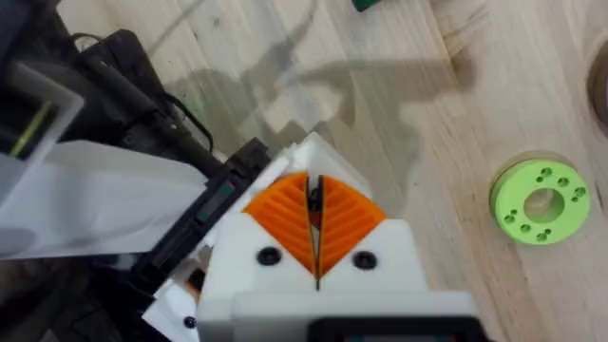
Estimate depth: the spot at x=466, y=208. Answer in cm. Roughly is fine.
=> Roughly 37 centimetres.
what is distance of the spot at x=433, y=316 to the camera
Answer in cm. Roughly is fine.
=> Roughly 10 centimetres.
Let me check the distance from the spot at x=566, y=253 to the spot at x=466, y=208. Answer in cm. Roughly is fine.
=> Roughly 12 centimetres.
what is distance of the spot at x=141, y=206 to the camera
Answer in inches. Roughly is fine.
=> Roughly 7 inches.
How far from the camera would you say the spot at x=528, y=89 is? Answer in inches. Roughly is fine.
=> Roughly 13 inches.
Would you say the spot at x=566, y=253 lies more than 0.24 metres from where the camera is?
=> Yes.
